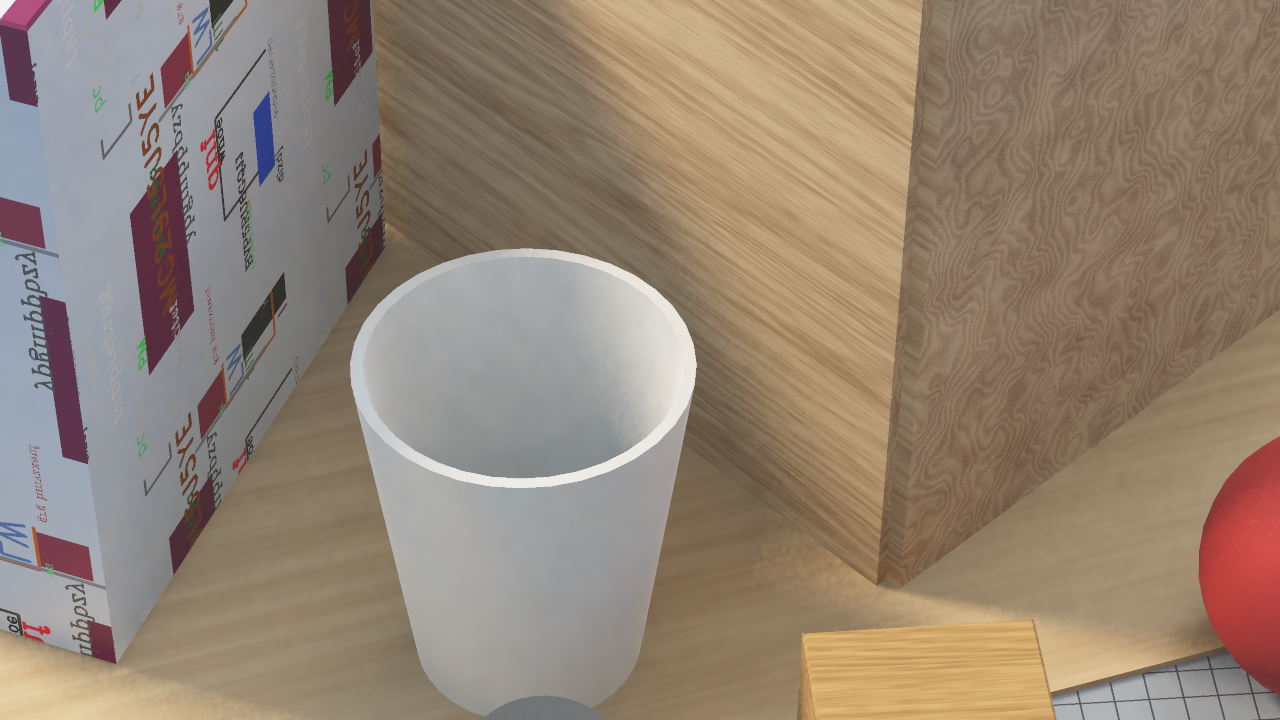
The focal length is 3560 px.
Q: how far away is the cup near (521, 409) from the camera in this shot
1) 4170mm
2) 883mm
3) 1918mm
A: 2
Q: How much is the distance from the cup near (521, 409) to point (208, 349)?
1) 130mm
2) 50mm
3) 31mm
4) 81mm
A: 4
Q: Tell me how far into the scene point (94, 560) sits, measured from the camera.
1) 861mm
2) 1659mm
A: 1
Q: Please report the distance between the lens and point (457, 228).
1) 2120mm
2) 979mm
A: 2
